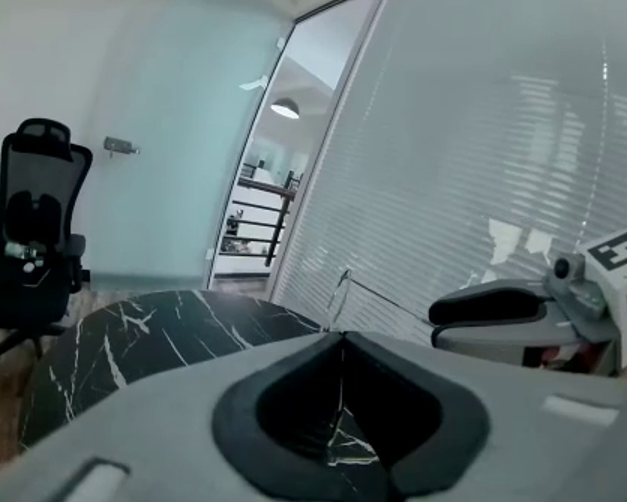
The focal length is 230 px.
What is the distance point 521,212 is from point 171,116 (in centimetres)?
183.4

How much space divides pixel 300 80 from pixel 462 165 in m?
2.304

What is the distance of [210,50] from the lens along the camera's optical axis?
1141 mm

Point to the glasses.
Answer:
(339, 300)

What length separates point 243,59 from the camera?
1289 mm

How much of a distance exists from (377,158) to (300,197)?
1.287 ft

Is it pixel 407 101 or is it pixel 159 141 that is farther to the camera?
pixel 159 141

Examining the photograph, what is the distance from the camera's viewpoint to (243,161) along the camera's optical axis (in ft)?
5.532

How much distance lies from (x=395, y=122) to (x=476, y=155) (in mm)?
311

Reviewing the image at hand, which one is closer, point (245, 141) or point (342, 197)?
point (342, 197)

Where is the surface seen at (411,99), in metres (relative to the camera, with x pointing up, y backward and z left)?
(0.517, -0.624, -0.326)

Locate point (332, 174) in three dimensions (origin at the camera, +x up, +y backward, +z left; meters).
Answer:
(0.307, -0.873, -0.072)

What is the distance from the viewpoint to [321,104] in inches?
95.24

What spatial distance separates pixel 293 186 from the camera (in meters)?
2.731

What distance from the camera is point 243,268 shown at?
8.170 feet

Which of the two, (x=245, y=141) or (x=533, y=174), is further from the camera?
(x=245, y=141)

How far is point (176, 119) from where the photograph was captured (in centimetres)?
125.5

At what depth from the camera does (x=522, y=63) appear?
1.151ft
